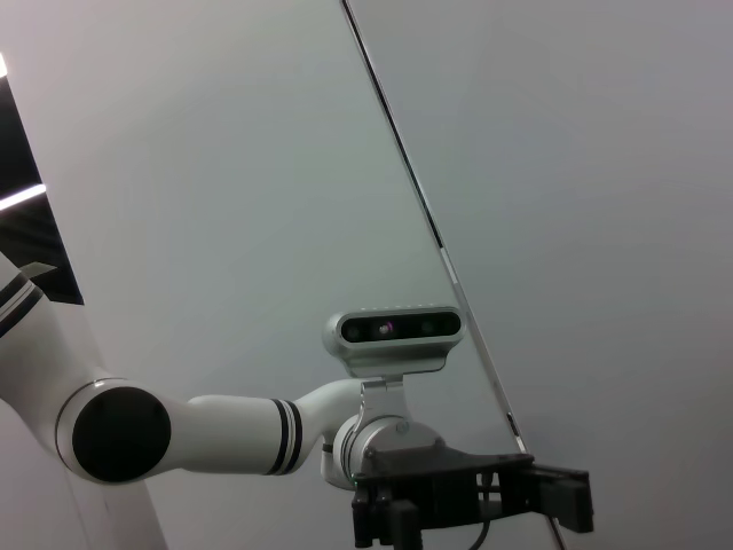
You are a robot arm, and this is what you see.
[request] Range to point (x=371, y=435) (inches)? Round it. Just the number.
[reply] 19
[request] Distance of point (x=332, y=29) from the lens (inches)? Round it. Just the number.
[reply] 29
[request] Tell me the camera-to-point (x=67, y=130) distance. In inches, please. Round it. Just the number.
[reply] 31
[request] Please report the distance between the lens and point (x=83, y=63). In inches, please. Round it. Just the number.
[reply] 31
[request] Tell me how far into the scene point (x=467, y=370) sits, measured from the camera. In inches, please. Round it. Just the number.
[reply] 27
